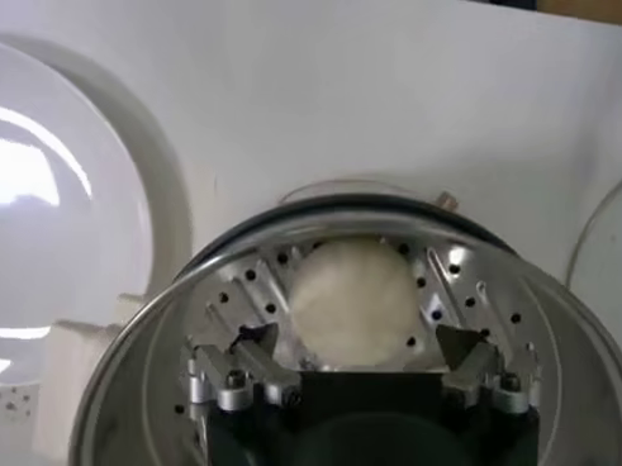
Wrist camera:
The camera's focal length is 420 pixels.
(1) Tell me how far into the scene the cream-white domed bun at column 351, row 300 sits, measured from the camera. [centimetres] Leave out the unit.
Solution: 21.9
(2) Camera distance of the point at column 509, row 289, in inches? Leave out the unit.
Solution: 10.1
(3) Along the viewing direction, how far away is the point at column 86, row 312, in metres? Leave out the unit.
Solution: 0.423
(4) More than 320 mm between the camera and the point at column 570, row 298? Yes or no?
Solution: no
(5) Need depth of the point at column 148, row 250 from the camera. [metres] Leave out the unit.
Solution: 0.386
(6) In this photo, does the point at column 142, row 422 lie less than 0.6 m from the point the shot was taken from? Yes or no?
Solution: yes
